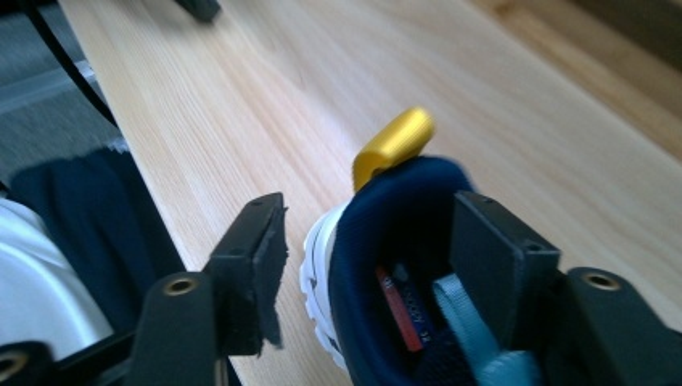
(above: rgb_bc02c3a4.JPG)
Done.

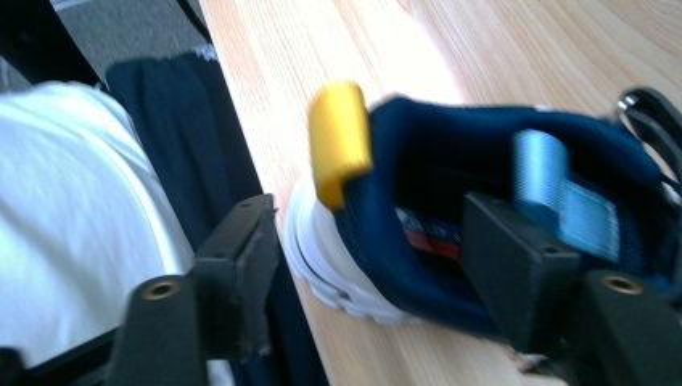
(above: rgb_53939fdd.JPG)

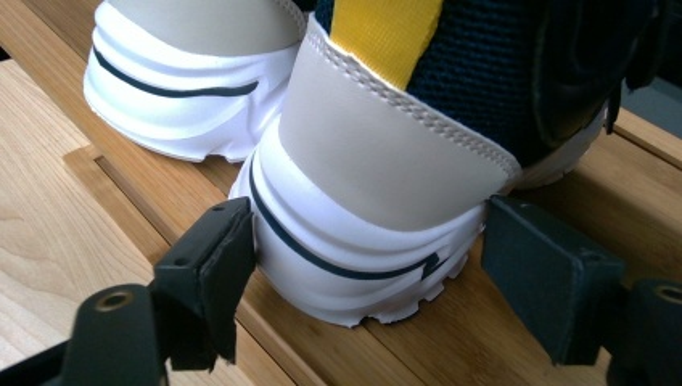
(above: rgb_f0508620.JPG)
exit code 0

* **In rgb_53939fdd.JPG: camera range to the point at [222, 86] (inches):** 9.8
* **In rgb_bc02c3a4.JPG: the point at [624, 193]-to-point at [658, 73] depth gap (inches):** 2.1
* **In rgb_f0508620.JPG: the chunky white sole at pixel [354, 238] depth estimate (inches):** 3.9
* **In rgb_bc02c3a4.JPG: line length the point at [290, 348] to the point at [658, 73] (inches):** 13.7
